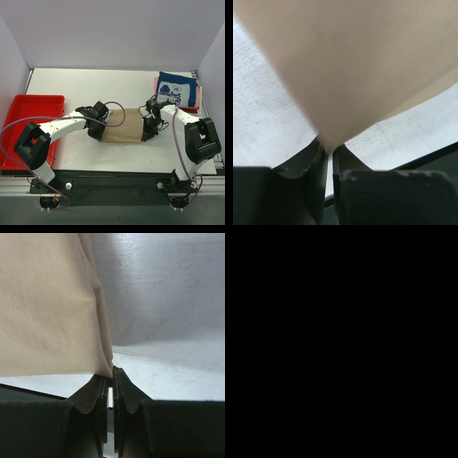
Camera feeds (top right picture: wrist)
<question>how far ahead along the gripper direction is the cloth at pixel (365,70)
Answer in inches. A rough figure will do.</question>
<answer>2 inches</answer>
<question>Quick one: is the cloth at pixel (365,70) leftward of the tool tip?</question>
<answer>No</answer>
